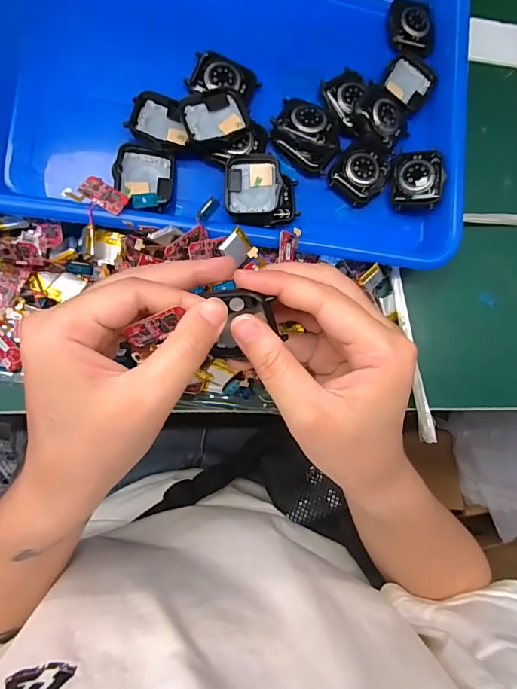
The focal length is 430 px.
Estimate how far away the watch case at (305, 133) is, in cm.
29.7
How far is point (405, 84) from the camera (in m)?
0.33
